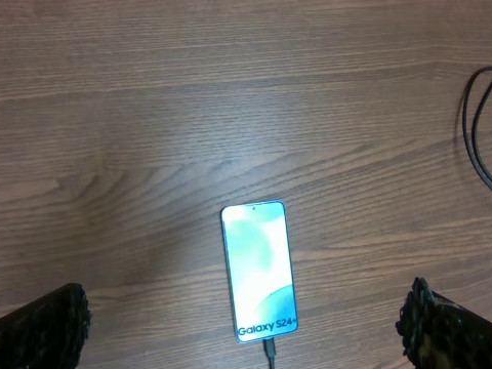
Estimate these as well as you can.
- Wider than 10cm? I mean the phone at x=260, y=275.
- no
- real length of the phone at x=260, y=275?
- 16cm
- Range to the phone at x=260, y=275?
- 39cm
